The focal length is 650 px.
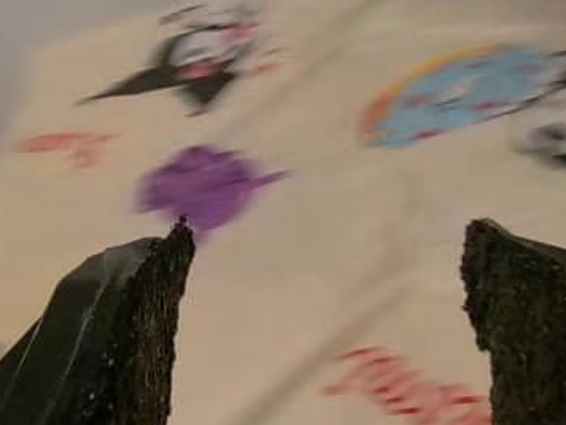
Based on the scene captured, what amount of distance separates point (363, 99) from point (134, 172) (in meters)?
0.194

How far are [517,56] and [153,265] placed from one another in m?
0.447

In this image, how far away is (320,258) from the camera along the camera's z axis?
363mm

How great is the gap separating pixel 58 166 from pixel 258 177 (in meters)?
0.244

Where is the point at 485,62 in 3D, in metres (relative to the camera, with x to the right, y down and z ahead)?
(0.150, -0.111, 0.484)

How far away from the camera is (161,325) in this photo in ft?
0.306

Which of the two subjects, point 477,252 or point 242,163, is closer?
point 477,252

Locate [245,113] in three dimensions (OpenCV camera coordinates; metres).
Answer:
(-0.033, -0.084, 0.555)

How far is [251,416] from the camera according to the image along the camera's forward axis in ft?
0.941

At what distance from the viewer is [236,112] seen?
1.852 ft

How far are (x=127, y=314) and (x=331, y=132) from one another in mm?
412

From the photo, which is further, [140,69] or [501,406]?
[140,69]

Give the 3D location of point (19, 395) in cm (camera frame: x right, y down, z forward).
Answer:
(-2.7, 1.9, 6.5)

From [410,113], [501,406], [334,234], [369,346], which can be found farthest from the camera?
[410,113]

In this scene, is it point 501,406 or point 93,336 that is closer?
point 93,336

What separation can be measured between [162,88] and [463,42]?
0.318m

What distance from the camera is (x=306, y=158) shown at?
1.510ft

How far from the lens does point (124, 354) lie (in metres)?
0.073

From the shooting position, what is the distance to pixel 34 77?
832mm

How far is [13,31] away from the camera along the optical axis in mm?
834

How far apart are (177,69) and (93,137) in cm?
14.0

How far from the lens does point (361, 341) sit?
0.997 ft

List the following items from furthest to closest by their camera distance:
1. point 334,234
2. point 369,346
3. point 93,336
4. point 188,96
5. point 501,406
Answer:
point 188,96 > point 334,234 > point 369,346 > point 501,406 > point 93,336
